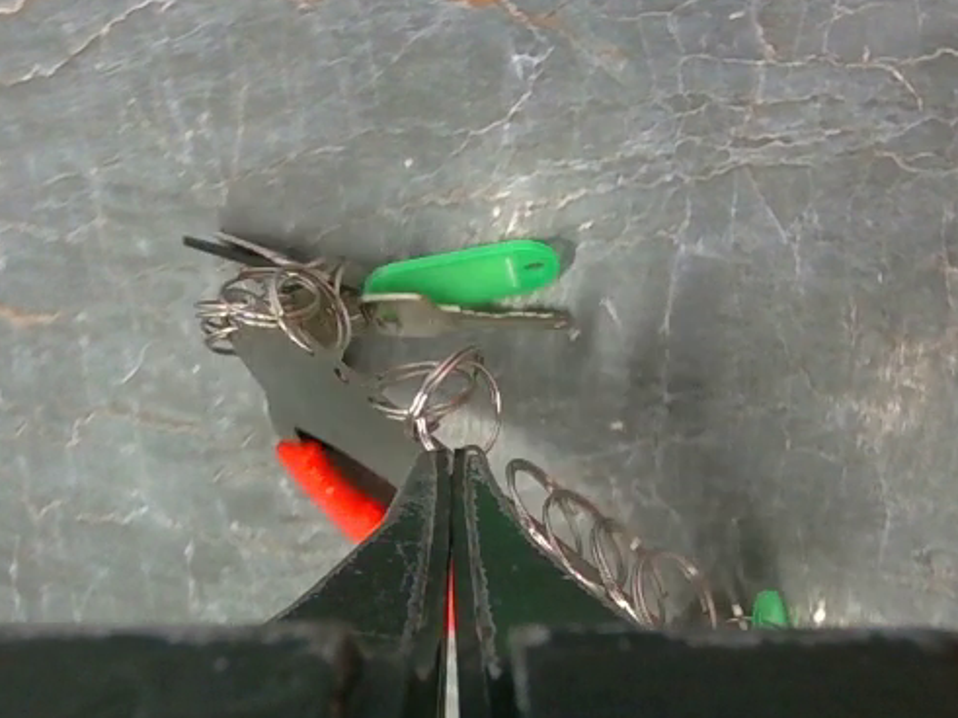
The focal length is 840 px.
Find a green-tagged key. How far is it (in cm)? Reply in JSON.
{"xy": [475, 276], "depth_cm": 21.6}
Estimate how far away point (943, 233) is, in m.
0.19
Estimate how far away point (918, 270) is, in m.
0.19
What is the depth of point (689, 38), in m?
0.20
